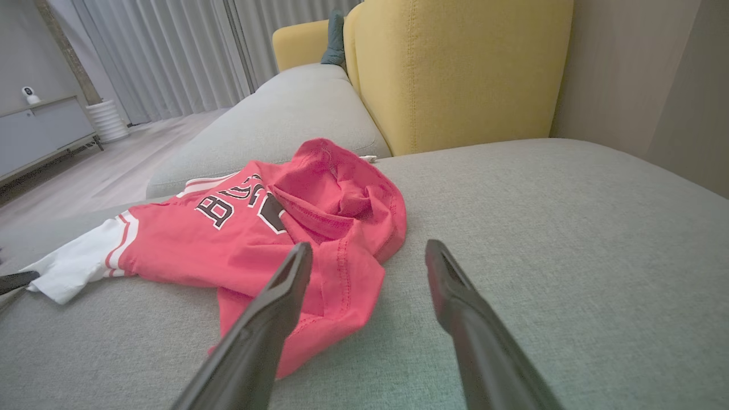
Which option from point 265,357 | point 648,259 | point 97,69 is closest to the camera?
point 265,357

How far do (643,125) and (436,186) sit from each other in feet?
1.178

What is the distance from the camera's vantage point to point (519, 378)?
58 mm

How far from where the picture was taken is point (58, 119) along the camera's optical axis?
6.865ft

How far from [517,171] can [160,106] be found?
13.843 ft

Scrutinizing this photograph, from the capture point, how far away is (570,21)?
0.443 m

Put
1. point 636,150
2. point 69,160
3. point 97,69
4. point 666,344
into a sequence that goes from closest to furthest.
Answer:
point 666,344
point 636,150
point 69,160
point 97,69

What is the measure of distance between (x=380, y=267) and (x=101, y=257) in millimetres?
277

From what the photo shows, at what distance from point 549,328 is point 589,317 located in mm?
27

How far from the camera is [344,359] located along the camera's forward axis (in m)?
0.165

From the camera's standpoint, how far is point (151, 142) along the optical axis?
2465 millimetres

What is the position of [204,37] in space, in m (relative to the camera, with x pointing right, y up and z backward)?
(-1.749, 2.079, -2.985)

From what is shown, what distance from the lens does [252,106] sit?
1.026 meters

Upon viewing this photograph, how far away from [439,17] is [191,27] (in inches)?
144.23

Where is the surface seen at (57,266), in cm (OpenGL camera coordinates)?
(-30.4, -3.8, -26.3)

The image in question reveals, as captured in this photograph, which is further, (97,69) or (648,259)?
(97,69)

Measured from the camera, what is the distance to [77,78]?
2480 millimetres

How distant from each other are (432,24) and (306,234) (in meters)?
0.418

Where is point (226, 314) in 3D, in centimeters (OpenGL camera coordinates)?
(-8.9, -5.6, -18.0)

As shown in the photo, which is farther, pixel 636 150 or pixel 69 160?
pixel 69 160

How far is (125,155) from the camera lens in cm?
218.0

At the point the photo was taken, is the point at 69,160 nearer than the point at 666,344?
No

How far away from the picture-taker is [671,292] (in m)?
0.173
